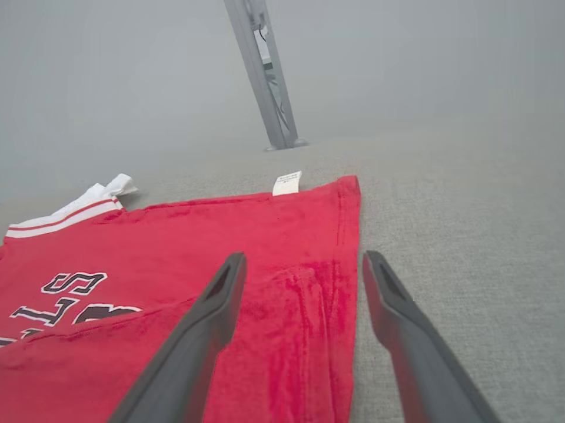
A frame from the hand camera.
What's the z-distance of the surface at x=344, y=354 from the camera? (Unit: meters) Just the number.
0.144
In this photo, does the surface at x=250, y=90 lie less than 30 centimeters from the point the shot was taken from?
No
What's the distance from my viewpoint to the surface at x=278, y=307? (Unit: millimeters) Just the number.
165
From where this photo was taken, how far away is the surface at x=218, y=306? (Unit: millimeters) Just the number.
79
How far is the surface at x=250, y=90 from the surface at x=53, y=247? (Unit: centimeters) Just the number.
48.6
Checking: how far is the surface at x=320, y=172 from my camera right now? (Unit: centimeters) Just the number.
31.2
